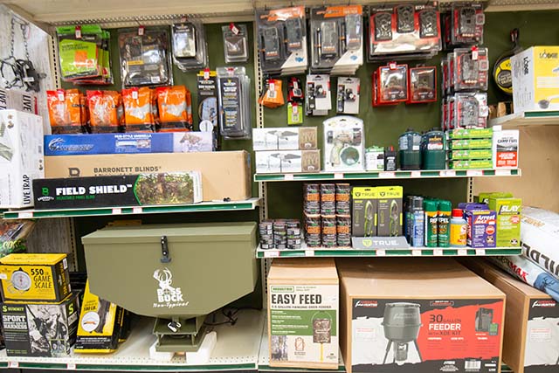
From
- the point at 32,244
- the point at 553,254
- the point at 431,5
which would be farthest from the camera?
the point at 32,244

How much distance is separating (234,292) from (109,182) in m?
0.92

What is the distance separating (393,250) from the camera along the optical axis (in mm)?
1491

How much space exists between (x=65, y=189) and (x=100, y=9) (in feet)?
4.13

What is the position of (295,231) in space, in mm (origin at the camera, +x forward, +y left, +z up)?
(1565, -93, -260)

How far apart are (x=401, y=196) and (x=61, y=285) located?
202 cm

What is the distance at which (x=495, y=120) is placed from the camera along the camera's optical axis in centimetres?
175

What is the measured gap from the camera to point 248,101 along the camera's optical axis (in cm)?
187

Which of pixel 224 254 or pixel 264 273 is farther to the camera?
pixel 264 273

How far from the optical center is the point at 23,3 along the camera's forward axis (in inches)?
69.1

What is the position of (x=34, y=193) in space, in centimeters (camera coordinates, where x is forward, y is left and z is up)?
(154, 138, -4)

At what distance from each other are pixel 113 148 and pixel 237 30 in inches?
44.2

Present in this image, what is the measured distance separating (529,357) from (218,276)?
5.40 feet

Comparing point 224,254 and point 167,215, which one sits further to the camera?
point 167,215

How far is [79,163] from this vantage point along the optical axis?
1.63 m

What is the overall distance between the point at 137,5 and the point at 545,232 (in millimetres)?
2793

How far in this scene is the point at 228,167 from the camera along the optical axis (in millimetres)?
1621

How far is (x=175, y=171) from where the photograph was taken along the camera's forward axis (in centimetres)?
161

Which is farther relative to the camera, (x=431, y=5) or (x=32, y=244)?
(x=32, y=244)

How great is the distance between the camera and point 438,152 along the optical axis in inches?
59.1

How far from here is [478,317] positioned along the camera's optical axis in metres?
1.39

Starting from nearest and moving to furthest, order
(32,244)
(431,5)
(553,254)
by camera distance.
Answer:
(553,254), (431,5), (32,244)

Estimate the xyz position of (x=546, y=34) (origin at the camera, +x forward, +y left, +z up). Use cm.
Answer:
(187, -182, 104)
